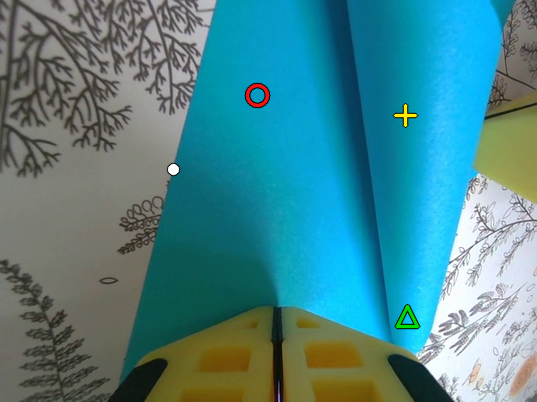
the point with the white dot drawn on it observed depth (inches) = 2.6
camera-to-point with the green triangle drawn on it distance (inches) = 4.5
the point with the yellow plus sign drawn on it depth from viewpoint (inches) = 3.0
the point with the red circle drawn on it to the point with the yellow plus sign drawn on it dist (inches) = 1.4
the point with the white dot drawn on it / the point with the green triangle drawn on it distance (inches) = 3.7
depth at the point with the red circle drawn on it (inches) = 2.8
